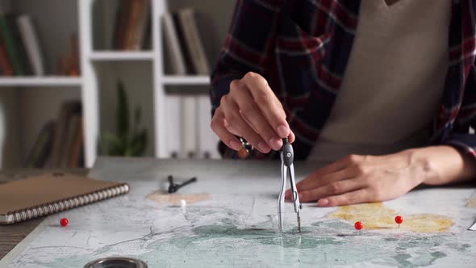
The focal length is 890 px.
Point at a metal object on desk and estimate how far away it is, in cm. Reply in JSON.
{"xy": [284, 174], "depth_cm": 117.9}
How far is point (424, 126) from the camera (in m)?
1.70
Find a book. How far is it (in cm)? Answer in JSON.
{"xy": [62, 131], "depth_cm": 274.0}
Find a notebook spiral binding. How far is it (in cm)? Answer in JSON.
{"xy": [66, 203], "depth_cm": 124.8}
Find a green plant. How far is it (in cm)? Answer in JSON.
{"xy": [124, 131], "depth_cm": 275.9}
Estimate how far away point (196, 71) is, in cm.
259.1
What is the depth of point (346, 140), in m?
1.69
